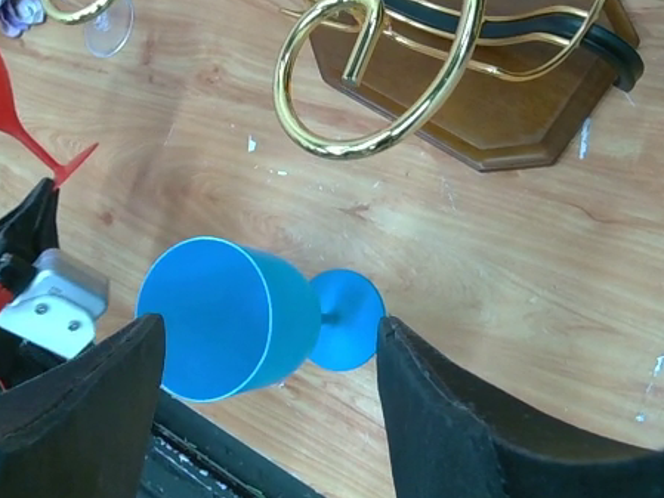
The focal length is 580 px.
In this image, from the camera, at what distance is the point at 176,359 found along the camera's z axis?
298mm

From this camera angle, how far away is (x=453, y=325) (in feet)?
1.288

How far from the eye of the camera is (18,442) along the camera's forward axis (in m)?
0.068

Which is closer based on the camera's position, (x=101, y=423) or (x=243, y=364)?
(x=101, y=423)

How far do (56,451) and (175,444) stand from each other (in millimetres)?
442

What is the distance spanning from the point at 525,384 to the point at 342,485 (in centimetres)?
14.8

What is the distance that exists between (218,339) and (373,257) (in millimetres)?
147

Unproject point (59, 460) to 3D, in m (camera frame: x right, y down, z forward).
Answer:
(-0.039, 0.031, 0.080)

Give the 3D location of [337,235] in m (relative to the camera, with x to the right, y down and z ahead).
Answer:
(0.004, -0.010, 0.438)

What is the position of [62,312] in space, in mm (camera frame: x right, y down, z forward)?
(-146, 35, 302)

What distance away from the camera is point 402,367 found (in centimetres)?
11.8

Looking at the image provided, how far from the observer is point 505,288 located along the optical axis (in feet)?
1.252

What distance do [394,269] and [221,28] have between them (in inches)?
10.87

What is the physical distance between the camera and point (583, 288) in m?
0.362

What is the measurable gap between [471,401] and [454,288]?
1.022ft

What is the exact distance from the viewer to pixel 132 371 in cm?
11.6

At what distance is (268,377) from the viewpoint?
0.922ft

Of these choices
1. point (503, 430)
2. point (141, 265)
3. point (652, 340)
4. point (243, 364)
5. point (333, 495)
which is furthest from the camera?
point (141, 265)

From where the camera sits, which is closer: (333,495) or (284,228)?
(333,495)

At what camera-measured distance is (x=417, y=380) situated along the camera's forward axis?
0.104m

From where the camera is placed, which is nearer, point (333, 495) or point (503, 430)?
point (503, 430)

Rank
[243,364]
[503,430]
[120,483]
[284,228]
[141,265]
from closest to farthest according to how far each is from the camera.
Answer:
1. [503,430]
2. [120,483]
3. [243,364]
4. [284,228]
5. [141,265]

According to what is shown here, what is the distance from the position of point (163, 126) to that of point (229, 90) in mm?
78
